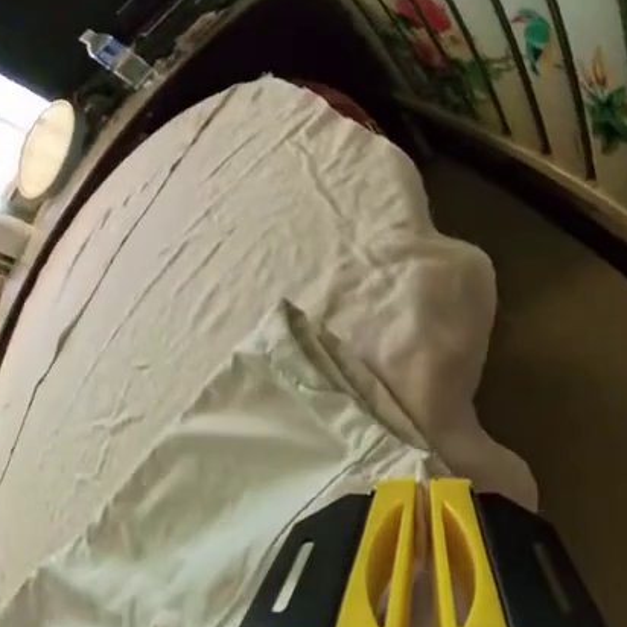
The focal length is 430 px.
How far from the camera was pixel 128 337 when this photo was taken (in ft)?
1.58

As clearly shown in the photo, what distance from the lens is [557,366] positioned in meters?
0.81

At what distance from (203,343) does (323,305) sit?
127 millimetres

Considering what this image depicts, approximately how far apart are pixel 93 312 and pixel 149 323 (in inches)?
8.04

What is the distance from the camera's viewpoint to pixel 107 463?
0.41 meters

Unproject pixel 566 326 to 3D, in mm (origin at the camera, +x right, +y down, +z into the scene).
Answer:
(538, -5, 834)

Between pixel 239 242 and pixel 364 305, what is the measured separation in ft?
0.58

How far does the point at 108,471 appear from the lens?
1.313 feet

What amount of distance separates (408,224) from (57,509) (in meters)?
0.51

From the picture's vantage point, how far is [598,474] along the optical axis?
0.64 m

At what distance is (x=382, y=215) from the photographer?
0.30 meters

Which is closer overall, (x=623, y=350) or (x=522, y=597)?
(x=522, y=597)

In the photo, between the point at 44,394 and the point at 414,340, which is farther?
the point at 44,394

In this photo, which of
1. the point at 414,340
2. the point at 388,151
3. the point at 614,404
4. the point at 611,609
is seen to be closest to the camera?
the point at 414,340

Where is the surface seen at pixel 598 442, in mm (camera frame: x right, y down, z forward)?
(547, 213, 673)

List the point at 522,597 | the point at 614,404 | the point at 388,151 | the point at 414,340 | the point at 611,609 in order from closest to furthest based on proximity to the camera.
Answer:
1. the point at 522,597
2. the point at 414,340
3. the point at 388,151
4. the point at 611,609
5. the point at 614,404

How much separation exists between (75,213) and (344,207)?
0.90 m

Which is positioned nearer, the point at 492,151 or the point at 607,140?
the point at 607,140

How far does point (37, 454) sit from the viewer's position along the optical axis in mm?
580

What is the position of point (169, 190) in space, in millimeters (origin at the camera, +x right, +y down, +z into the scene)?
(-198, -176, 601)

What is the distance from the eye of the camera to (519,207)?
105.7 cm

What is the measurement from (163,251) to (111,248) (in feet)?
0.67

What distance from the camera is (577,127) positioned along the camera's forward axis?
603 millimetres
